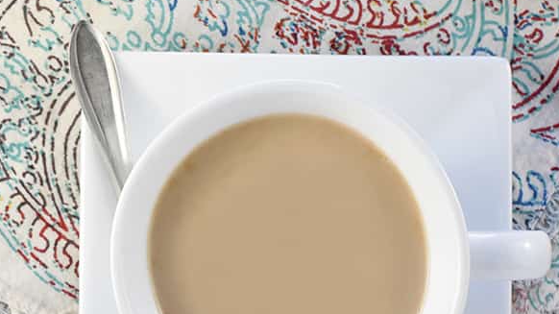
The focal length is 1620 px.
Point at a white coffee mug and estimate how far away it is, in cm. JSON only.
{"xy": [437, 286], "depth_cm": 47.4}
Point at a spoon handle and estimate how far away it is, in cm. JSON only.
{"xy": [100, 96], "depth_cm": 51.3}
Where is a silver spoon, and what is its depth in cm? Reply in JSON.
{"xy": [113, 149], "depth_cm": 50.7}
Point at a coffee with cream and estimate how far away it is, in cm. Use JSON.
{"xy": [287, 257], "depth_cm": 48.2}
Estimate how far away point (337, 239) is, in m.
0.483
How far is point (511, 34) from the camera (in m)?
0.549
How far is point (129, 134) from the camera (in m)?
0.512
